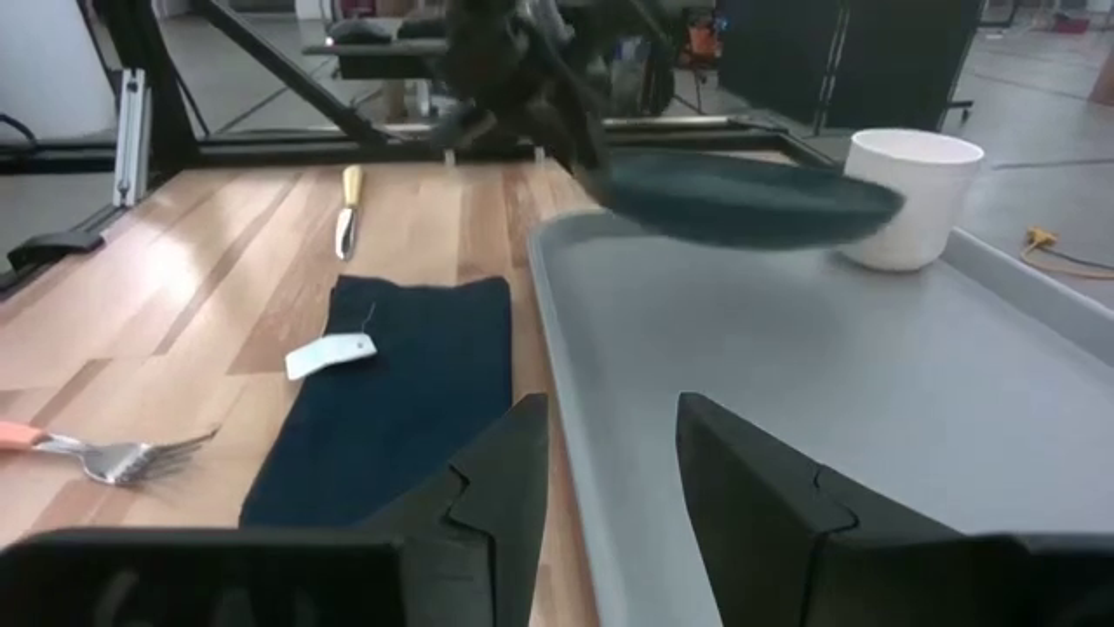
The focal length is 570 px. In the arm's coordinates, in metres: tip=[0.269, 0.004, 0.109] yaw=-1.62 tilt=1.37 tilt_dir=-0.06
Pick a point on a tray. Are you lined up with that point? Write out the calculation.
Tray: at (926, 375)
Where the gripper would land if it went straight down: below the picture
Offset right in the picture ≈ 0.212 m
Offset up in the picture ≈ 0.183 m
Picture right, in the arm's axes = (cos(yaw), sin(yaw)) = (cos(-1.62), sin(-1.62)) = (-0.049, -0.999)
Picture up, in the arm's axes = (-sin(yaw), cos(yaw)) = (0.999, -0.049)
Move = offset right × picture right + offset up × picture up = 0.212 × (-0.049, -0.999) + 0.183 × (0.999, -0.049) = (0.172, -0.221) m
New position = tip + move = (0.269, 0.004) + (0.172, -0.221) = (0.441, -0.217) m
Distance to move = √(0.172² + (-0.221)²) = 0.280 m
Lined up (within 0.02 m)? 0.280 ≥ 0.02, so no
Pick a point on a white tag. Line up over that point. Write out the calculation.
White tag: at (345, 347)
Where the gripper would land if it went straight down: below the picture
Offset right in the picture ≈ -0.132 m
Offset up in the picture ≈ 0.188 m
Picture right, in the arm's axes = (cos(yaw), sin(yaw)) = (cos(-1.62), sin(-1.62)) = (-0.049, -0.999)
Picture up, in the arm's axes = (-sin(yaw), cos(yaw)) = (0.999, -0.049)
Move = offset right × picture right + offset up × picture up = -0.132 × (-0.049, -0.999) + 0.188 × (0.999, -0.049) = (0.194, 0.123) m
New position = tip + move = (0.269, 0.004) + (0.194, 0.123) = (0.463, 0.127) m
Distance to move = √(0.194² + 0.123²) = 0.230 m
Lined up to begin with (within 0.02 m)? 0.230 ≥ 0.02, so no
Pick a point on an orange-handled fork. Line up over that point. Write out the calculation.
Orange-handled fork: at (133, 462)
Where the gripper would land if it went straight down: below the picture
Offset right in the picture ≈ -0.212 m
Offset up in the picture ≈ 0.108 m
Picture right, in the arm's axes = (cos(yaw), sin(yaw)) = (cos(-1.62), sin(-1.62)) = (-0.049, -0.999)
Picture up, in the arm's axes = (-sin(yaw), cos(yaw)) = (0.999, -0.049)
Move = offset right × picture right + offset up × picture up = -0.212 × (-0.049, -0.999) + 0.108 × (0.999, -0.049) = (0.118, 0.206) m
New position = tip + move = (0.269, 0.004) + (0.118, 0.206) = (0.387, 0.210) m
Distance to move = √(0.118² + 0.206²) = 0.237 m
Lined up to begin with (within 0.02 m)? 0.237 ≥ 0.02, so no
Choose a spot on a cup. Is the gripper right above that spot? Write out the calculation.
Cup: at (918, 162)
Where the gripper would land if it went straight down: below the picture
Offset right in the picture ≈ 0.235 m
Offset up in the picture ≈ 0.301 m
Picture right, in the arm's axes = (cos(yaw), sin(yaw)) = (cos(-1.62), sin(-1.62)) = (-0.049, -0.999)
Picture up, in the arm's axes = (-sin(yaw), cos(yaw)) = (0.999, -0.049)
Move = offset right × picture right + offset up × picture up = 0.235 × (-0.049, -0.999) + 0.301 × (0.999, -0.049) = (0.289, -0.250) m
New position = tip + move = (0.269, 0.004) + (0.289, -0.250) = (0.558, -0.246) m
Distance to move = √(0.289² + (-0.250)²) = 0.382 m
Lined up (within 0.02 m)? 0.382 ≥ 0.02, so no
